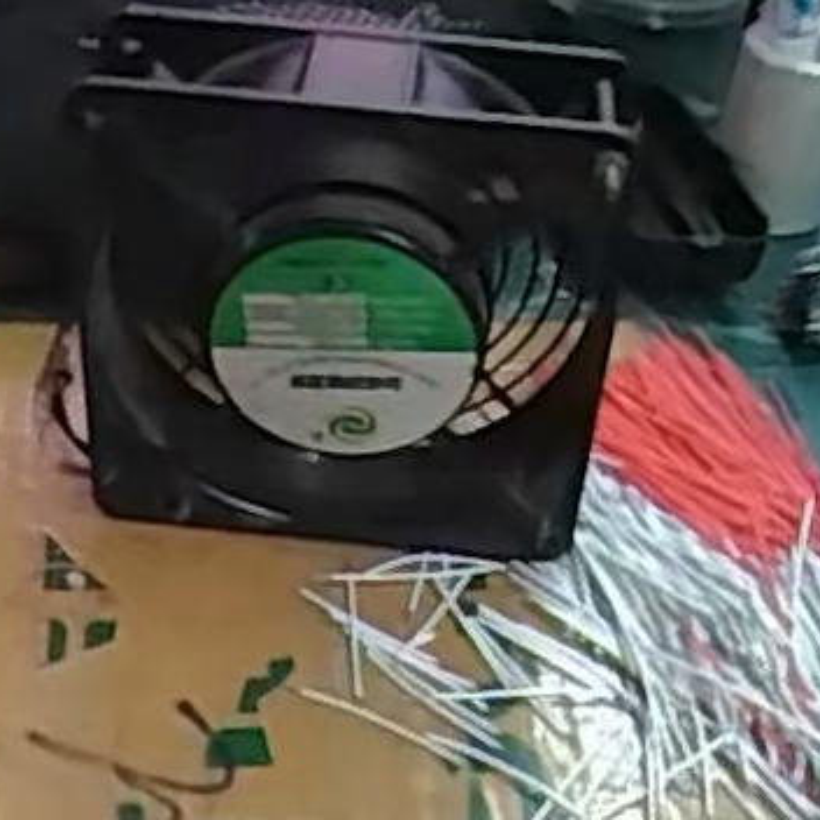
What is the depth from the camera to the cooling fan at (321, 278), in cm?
34.8
